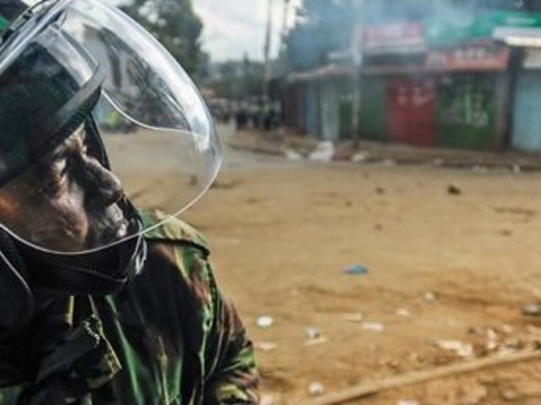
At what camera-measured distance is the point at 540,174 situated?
1573 centimetres

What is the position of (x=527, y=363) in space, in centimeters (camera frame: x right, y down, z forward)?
(151, 95, 409)

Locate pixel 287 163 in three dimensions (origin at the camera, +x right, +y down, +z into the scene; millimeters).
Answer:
(443, -1073, 18479)

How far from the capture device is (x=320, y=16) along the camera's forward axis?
140 ft

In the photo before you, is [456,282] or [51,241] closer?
[51,241]

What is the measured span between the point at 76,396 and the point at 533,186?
43.2 ft

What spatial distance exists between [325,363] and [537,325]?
5.79 feet

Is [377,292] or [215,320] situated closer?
[215,320]

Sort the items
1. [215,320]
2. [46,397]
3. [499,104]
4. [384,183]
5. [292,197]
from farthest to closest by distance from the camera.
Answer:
1. [499,104]
2. [384,183]
3. [292,197]
4. [215,320]
5. [46,397]

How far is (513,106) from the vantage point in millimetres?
19320

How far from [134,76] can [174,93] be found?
3.9 inches

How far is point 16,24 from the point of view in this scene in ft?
3.72

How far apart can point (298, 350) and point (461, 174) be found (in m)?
12.0

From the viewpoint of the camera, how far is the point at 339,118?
25.2m

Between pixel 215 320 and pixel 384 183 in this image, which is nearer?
pixel 215 320

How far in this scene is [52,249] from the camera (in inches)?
44.7

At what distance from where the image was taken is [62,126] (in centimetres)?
116

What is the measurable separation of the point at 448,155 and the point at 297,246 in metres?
12.8

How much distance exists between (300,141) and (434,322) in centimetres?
2254

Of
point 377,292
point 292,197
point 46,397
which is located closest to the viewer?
point 46,397

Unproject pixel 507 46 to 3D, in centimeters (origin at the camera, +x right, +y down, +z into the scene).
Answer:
(630, -419, 1862)

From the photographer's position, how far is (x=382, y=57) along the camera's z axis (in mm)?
23742

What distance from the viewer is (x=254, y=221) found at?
9.11 metres
